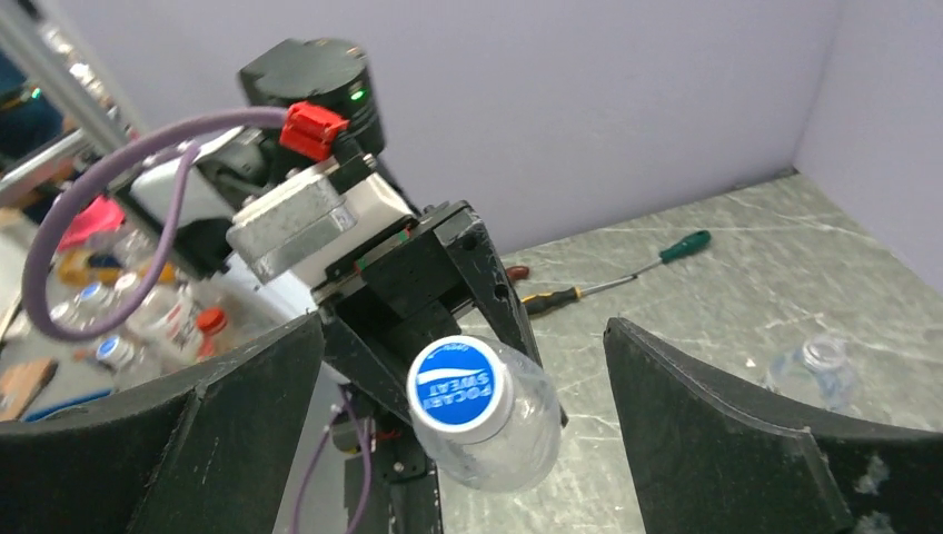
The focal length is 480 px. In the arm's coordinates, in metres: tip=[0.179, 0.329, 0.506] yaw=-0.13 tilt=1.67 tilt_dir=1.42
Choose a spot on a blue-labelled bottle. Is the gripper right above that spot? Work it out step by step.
Blue-labelled bottle: at (483, 394)
Where the gripper would land: (462, 327)
Offset right in the image ≈ 0.005 m
Offset up in the image ≈ -0.018 m
Image right, in the arm's axes = (cos(yaw), sin(yaw)) = (cos(-0.13), sin(-0.13)) = (0.992, -0.130)
Image up, in the arm's axes = (-sin(yaw), cos(yaw)) = (0.130, 0.992)
Move = offset right × image right + offset up × image up = 0.005 × (0.992, -0.130) + (-0.018) × (0.130, 0.992) = (0.003, -0.019) m
Target = tip + move = (0.179, 0.329) + (0.003, -0.019) = (0.182, 0.310) m
Length of the move = √(0.003² + (-0.019)²) = 0.019 m
Lined up (within 0.02 m)? 0.019 < 0.02, so yes
